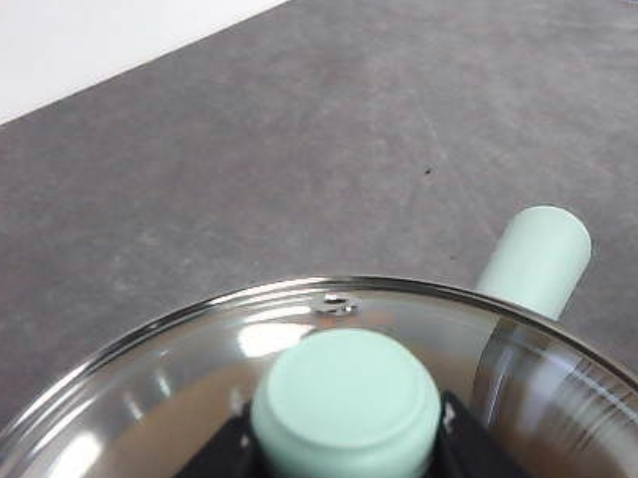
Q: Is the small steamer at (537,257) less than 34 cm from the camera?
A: yes
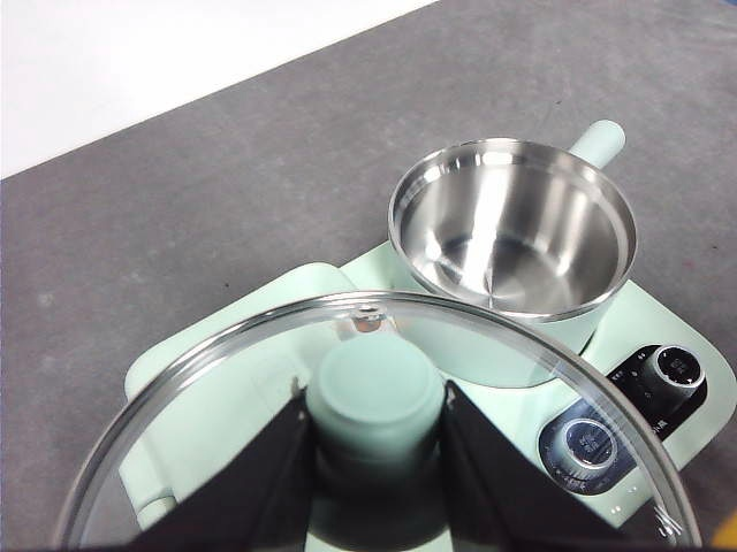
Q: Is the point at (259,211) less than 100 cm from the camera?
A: yes
